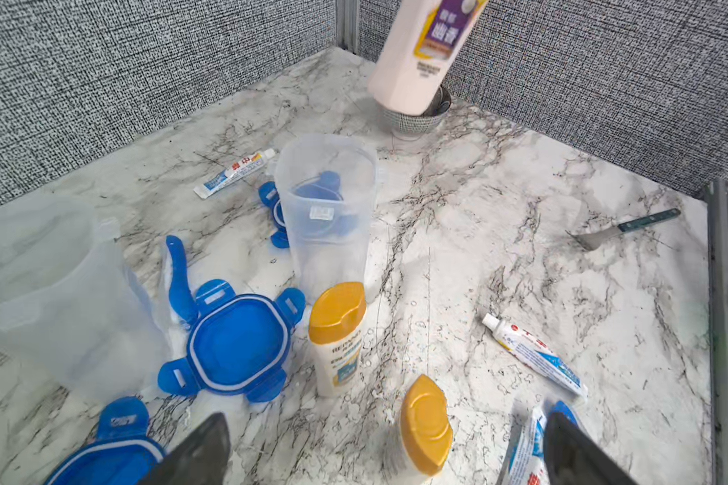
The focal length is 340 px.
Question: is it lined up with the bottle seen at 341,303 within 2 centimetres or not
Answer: No

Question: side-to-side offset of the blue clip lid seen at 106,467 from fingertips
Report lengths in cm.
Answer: 18.8 centimetres left

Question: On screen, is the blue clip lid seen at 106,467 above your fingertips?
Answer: No

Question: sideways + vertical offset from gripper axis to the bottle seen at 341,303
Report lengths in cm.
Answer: 2.2 centimetres left, 4.0 centimetres down

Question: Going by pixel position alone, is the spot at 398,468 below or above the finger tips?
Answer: Below

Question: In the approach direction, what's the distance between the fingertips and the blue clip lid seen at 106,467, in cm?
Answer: Approx. 8.0 centimetres

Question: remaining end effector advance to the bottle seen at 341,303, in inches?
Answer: Approx. 4.1 inches

